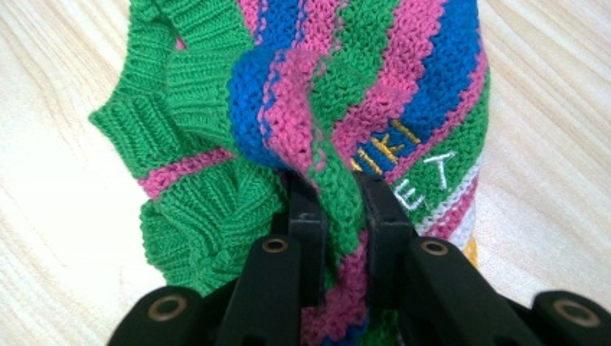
Looking through the camera, the knit near (339,198) is about seventy-eight millimetres away.
The depth of pixel (108,322) is one hundred twelve millimetres.
Measured point to point, the knit near (339,198) and pixel (108,322) are ninety-nine millimetres apart.
The depth of pixel (460,157) is ninety-four millimetres.
From the camera's viewpoint, the farther of pixel (392,170) and pixel (69,137) is pixel (69,137).
As the crow flies, pixel (229,216) to pixel (460,157) is seventy-one millimetres.
